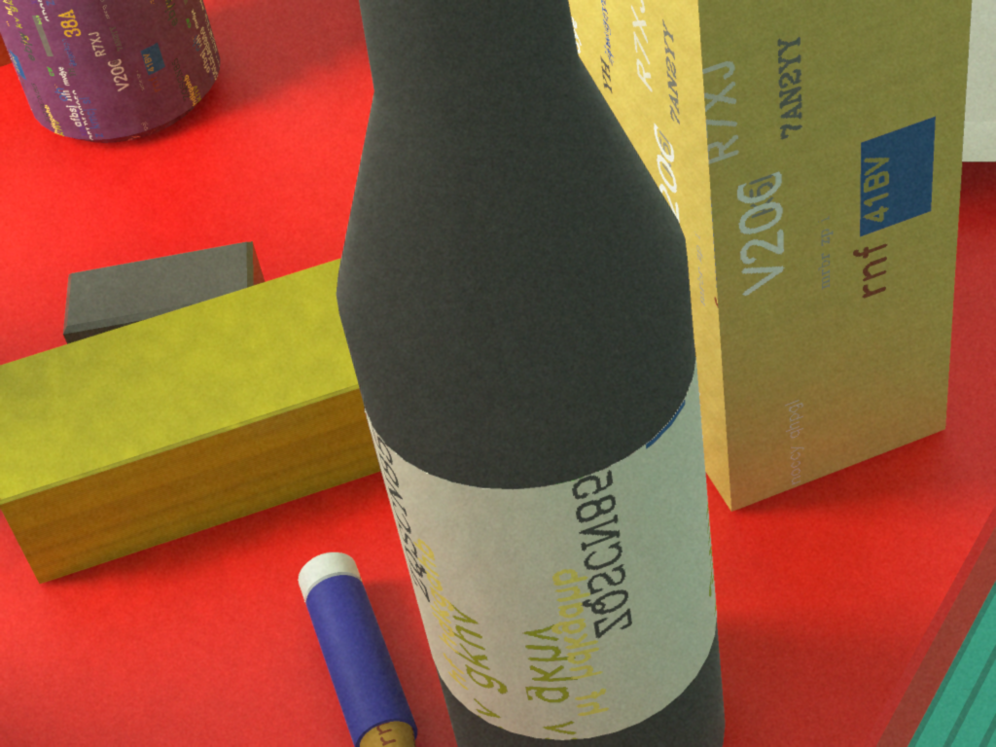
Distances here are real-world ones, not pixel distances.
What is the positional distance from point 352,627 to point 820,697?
0.107 m

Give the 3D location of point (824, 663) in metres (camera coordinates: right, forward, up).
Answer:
(0.074, 0.398, -0.066)

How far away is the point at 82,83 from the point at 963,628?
1.034ft

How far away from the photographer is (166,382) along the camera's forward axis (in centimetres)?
44.6

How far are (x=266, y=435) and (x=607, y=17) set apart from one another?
0.134 meters

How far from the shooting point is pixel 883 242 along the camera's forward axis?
1.277 feet

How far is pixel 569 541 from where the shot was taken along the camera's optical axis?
0.997 ft

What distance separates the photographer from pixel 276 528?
0.449 metres

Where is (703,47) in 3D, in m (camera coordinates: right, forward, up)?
(0.039, 0.336, 0.062)

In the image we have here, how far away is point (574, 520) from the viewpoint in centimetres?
30.0

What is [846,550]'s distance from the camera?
42.0 cm

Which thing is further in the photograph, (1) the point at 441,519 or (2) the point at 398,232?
(1) the point at 441,519

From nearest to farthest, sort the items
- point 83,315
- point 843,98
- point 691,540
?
point 691,540 < point 843,98 < point 83,315

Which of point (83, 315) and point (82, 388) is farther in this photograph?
point (83, 315)

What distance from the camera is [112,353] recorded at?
456 millimetres

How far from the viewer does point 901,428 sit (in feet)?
1.426

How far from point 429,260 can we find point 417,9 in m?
0.042

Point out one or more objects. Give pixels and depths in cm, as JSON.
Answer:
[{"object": "block", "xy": [180, 423], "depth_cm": 43.5}]
